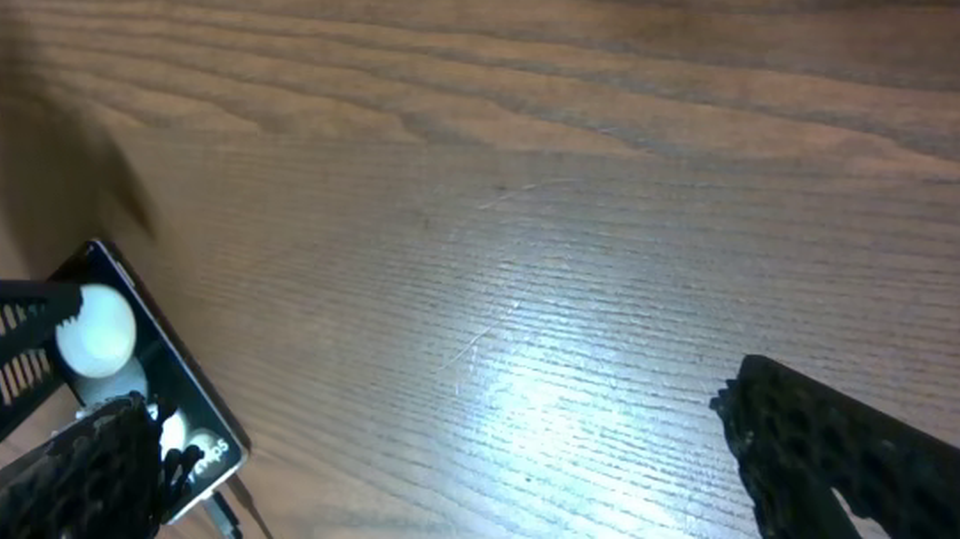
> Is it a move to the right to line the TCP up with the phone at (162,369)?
No.
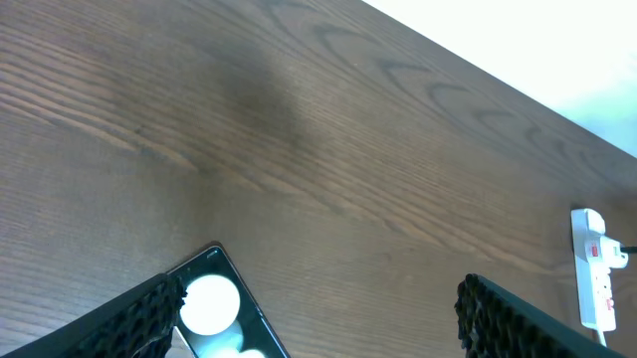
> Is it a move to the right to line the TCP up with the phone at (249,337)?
No.
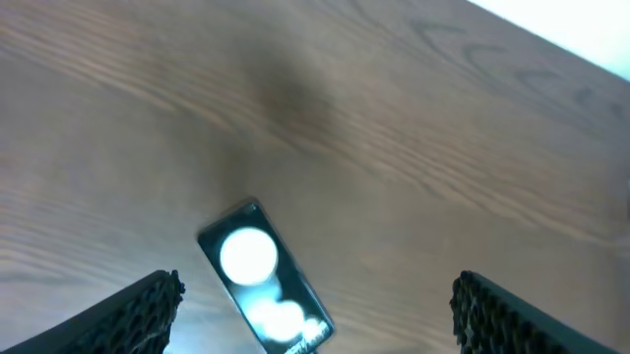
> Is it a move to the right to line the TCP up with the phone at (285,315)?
No.
